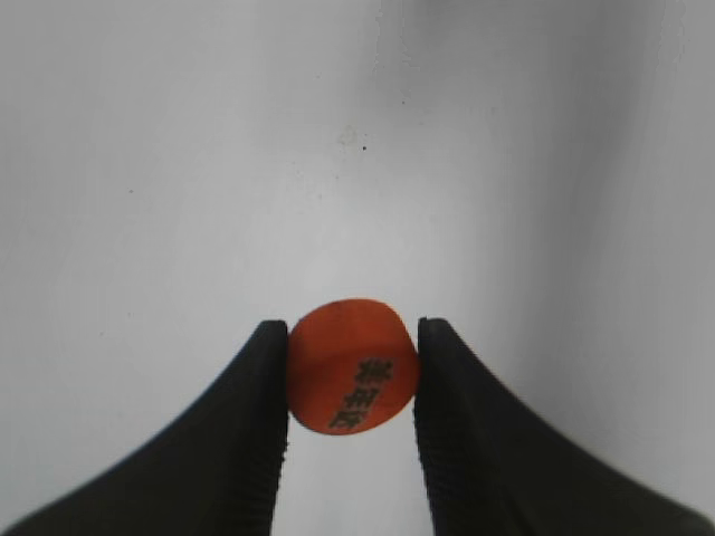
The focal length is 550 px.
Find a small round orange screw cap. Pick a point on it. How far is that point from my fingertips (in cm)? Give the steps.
Where the fingertips would meet: pixel (355, 362), depth ≈ 12.1 cm
Small round orange screw cap: pixel (353, 363), depth ≈ 10.8 cm
Forward = object depth - fingertip depth = 10.8 - 12.1 = -1.3 cm
Right of the fingertips ≈ 0.0 cm
Down from the fingertips ≈ -0.2 cm
Total distance = sqrt(forward^2 + right^2 + down^2) = sqrt((-1.3)^2 + 0.0^2 + (-0.2)^2) = 1.3 cm
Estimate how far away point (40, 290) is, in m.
0.27
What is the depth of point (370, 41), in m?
0.22
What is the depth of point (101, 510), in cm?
6.0
